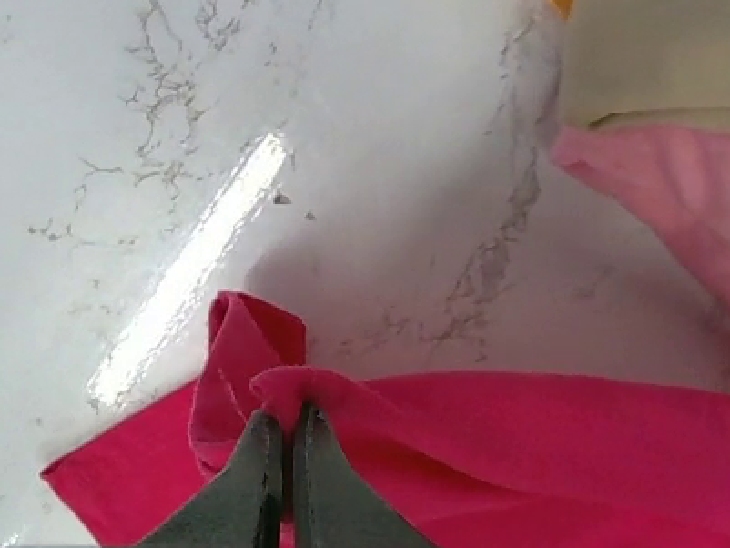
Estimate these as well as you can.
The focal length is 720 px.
pixel (177,122) / pixel (344,126) distance (centimeters) ... 7.1
distance from camera to pixel (281,115) (centimeters) ... 30.2
depth to pixel (55,521) (centimeters) ... 33.8
measured depth of pixel (177,122) (centimeters) ... 30.3
